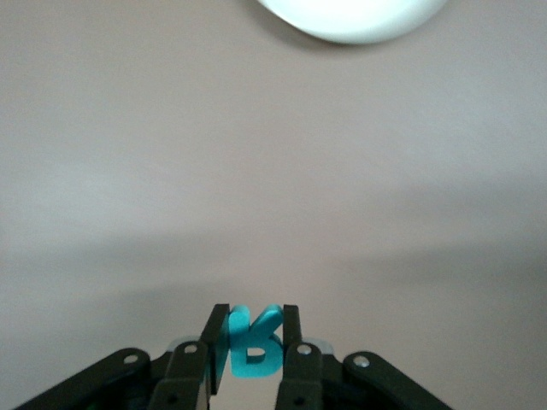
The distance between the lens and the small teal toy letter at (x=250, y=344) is 15 cm.
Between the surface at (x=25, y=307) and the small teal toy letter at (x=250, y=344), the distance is 31 cm.
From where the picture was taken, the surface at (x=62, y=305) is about 33 cm away.
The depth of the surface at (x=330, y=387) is 11 cm.
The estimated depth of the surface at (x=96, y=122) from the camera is 32 cm.
